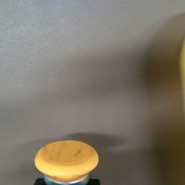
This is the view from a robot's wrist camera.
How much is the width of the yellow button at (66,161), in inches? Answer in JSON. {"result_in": 1.5}
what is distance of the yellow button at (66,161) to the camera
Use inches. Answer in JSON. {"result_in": 5.4}
